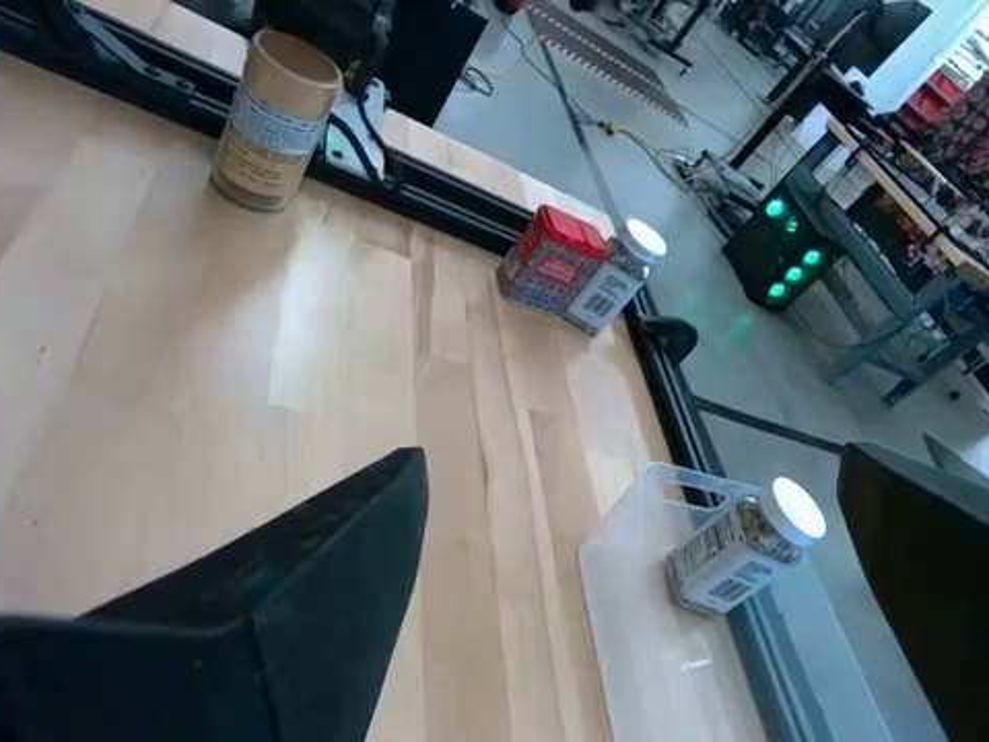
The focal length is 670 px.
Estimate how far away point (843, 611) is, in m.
2.128
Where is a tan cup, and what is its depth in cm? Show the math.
Pixel: (283, 102)
Endpoints: (248, 207), (303, 41)
Apparent size = √((303 − 248)² + (207 − 41)²) = 175 px
True size ≈ 12.1 cm
Distance from the camera = focal length × true size ÷ apparent size = 670 × 12.1 ÷ 175 = 46.3 cm
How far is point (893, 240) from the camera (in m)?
3.437
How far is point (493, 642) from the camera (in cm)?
36.8
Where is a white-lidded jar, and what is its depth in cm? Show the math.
Pixel: (744, 545)
Endpoints: (679, 598), (809, 494)
Apparent size = √((809 − 679)² + (598 − 494)²) = 166 px
True size ≈ 11.1 cm
Distance from the camera = focal length × true size ÷ apparent size = 670 × 11.1 ÷ 166 = 44.8 cm
